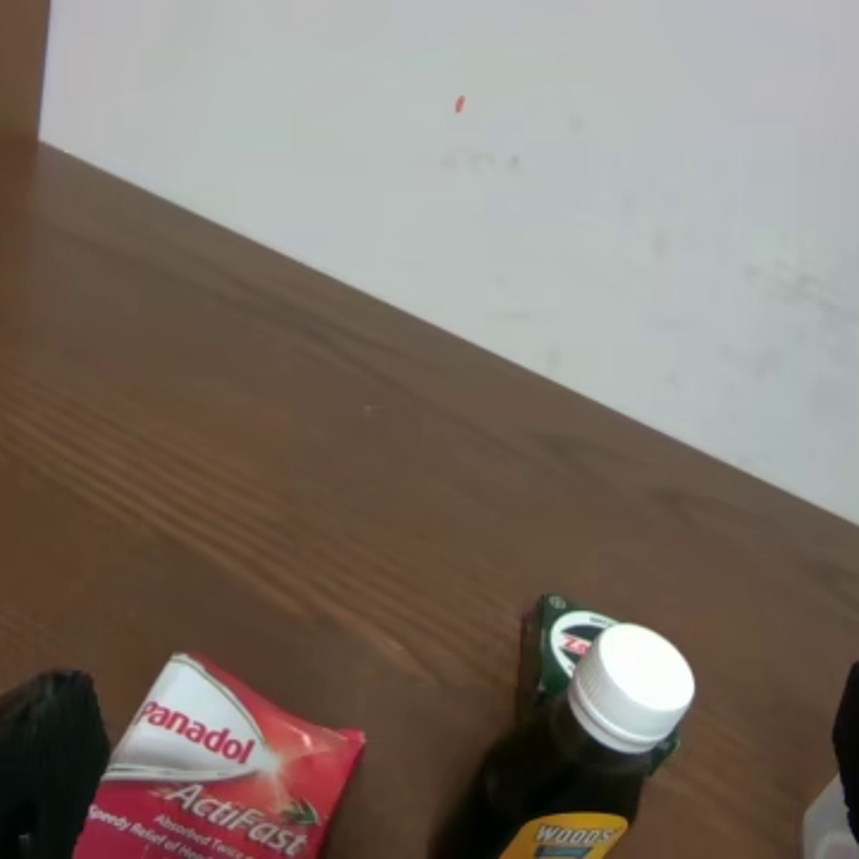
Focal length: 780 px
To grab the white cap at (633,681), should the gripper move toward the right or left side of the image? right
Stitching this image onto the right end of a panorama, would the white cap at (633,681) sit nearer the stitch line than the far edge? no
